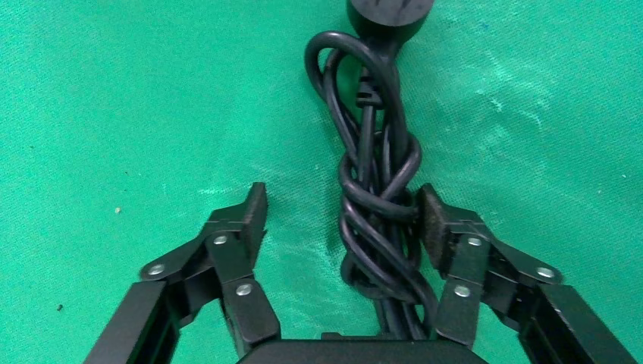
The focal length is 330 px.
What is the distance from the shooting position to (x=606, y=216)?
0.509 ft

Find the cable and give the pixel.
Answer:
(379, 212)

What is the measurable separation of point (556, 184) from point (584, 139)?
0.079ft

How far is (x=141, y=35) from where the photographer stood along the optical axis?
158 millimetres

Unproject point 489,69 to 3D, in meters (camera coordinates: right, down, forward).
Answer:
(0.078, -0.055, 0.153)

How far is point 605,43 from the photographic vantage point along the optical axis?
148mm

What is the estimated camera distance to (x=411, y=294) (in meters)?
0.137

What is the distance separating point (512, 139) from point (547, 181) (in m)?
0.026

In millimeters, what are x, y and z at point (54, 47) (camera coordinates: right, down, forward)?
(-134, -69, 163)

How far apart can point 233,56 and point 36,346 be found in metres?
0.189

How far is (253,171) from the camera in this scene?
160mm

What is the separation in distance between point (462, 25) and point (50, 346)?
26.9 centimetres

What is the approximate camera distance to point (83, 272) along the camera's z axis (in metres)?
0.172

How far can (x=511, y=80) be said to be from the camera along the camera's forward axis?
0.153 m

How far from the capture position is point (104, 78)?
0.531 ft
